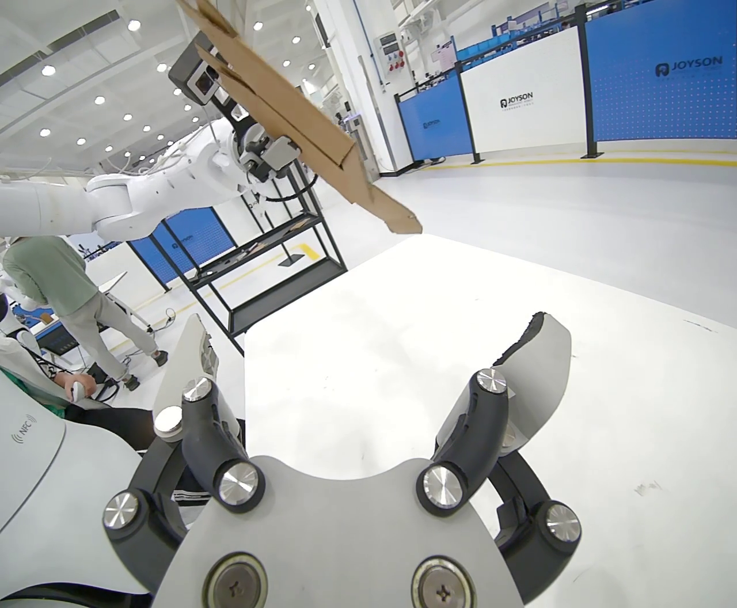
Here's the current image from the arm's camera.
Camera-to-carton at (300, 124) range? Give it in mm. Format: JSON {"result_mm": 198}
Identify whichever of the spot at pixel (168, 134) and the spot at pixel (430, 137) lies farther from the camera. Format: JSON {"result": "spot at pixel (168, 134)"}
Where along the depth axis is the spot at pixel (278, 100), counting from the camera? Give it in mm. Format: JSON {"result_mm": 178}
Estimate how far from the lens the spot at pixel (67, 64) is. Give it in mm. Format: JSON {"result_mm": 3428}
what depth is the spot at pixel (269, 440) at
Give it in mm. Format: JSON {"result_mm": 437}
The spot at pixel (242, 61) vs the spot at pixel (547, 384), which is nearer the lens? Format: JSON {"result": "spot at pixel (547, 384)"}
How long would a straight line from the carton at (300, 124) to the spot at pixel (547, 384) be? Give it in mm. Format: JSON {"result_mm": 216}
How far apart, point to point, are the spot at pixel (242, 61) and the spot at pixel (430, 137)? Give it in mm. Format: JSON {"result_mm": 4425}
